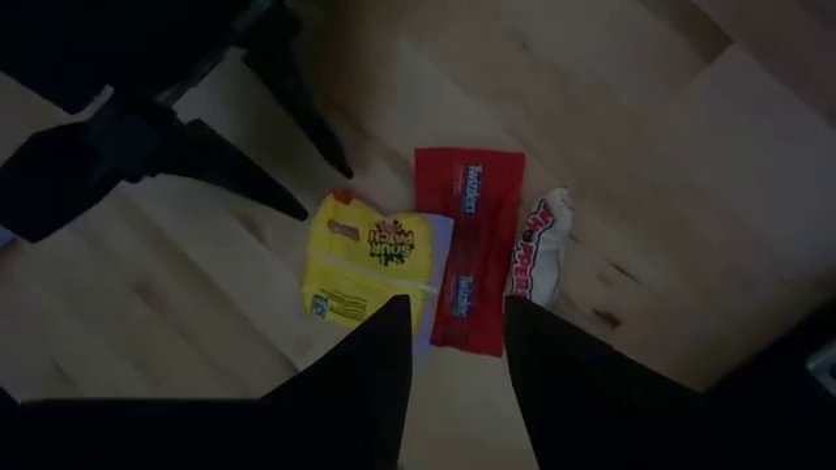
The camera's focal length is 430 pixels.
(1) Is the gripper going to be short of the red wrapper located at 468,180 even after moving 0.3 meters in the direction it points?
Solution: No.
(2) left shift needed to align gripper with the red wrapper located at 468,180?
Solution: No.
